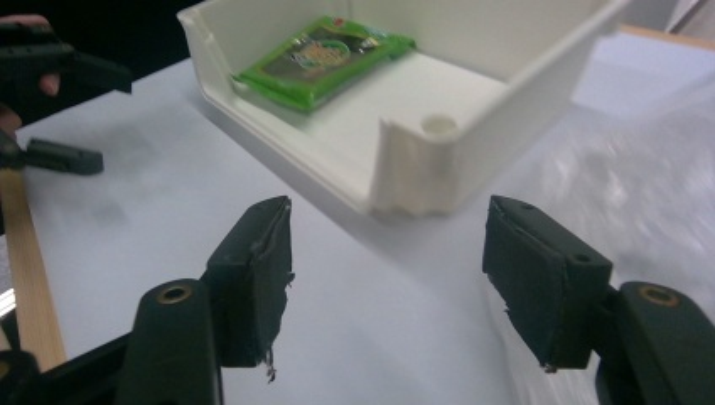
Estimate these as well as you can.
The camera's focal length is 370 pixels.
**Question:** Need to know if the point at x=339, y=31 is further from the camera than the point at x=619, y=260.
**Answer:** yes

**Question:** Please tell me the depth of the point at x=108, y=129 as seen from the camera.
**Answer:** 35.9 centimeters

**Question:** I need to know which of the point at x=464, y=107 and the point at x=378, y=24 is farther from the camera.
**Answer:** the point at x=378, y=24

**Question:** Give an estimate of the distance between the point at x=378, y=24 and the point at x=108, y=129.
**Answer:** 29.6 centimeters

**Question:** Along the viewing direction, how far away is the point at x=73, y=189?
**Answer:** 30.3 centimeters

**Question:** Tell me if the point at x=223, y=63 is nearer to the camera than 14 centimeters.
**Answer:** no

